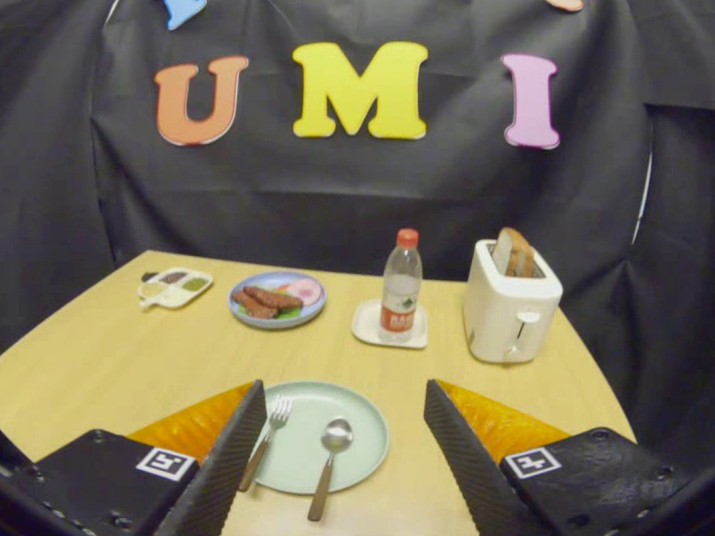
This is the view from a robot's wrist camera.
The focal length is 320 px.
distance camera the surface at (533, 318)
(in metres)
0.435 m.
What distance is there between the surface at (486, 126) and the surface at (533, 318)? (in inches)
21.7 in.
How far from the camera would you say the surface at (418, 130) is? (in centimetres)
72.0 cm.
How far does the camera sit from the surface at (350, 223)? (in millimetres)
847 mm.
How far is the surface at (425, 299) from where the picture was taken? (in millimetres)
699 mm.
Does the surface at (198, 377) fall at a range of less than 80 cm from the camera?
Yes.
